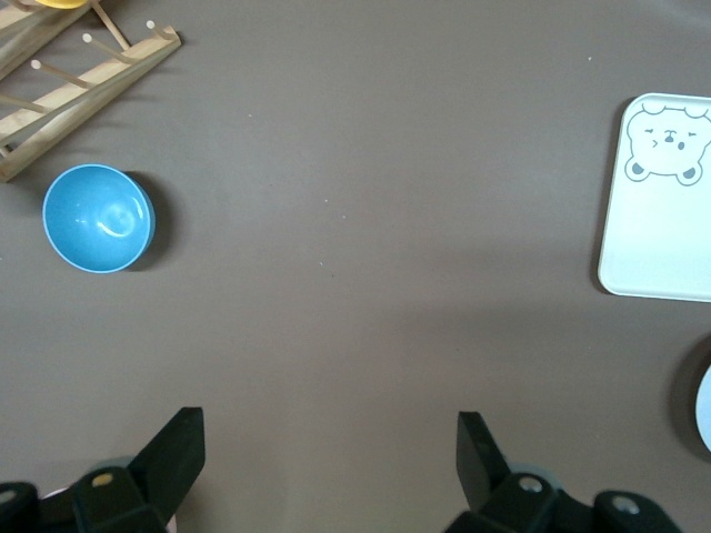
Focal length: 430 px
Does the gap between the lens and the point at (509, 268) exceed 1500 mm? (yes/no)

no

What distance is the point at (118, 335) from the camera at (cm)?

Close to 60.6 cm.

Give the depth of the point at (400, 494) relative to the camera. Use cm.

Roughly 63.8 cm from the viewpoint.

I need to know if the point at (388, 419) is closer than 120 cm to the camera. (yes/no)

yes

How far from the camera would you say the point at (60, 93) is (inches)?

Maybe 20.5 in.

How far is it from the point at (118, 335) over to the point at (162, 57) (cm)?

It comes to 38.2 cm.

